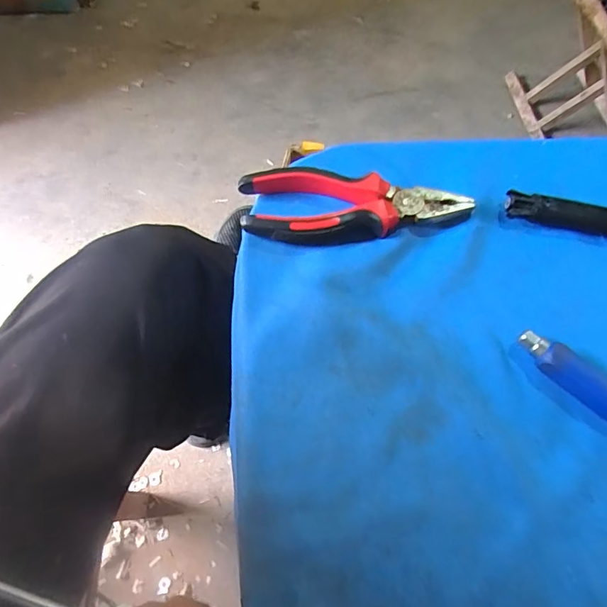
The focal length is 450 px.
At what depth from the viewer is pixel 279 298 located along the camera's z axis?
0.294 meters

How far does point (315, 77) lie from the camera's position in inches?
49.55

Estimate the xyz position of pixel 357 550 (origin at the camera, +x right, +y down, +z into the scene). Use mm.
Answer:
(28, 130, 237)

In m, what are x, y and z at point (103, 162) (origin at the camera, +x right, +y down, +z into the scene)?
(-0.493, -0.348, 1.111)

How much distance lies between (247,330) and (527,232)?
0.694ft

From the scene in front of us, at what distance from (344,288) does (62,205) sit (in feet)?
3.261

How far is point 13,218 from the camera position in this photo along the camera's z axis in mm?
1042

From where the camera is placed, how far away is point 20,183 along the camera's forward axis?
1097mm

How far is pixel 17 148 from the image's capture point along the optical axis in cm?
113.7

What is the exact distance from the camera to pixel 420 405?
27.0cm

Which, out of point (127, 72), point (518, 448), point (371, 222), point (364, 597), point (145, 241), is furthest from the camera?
point (127, 72)

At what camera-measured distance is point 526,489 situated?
252mm

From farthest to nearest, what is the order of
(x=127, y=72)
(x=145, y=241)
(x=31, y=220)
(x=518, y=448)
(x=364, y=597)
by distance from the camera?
1. (x=127, y=72)
2. (x=31, y=220)
3. (x=145, y=241)
4. (x=518, y=448)
5. (x=364, y=597)

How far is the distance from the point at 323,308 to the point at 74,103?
1.236 metres

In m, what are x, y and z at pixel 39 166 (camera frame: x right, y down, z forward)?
(-0.646, -0.334, 1.105)

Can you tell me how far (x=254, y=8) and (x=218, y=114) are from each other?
380 millimetres

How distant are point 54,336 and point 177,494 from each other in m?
0.622

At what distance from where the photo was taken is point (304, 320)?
0.285 metres

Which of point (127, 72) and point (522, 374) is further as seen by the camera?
point (127, 72)

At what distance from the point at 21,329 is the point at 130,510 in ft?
1.889

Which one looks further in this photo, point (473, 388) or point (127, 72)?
point (127, 72)

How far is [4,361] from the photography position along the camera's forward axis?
30.5 cm

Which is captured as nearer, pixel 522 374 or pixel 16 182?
pixel 522 374
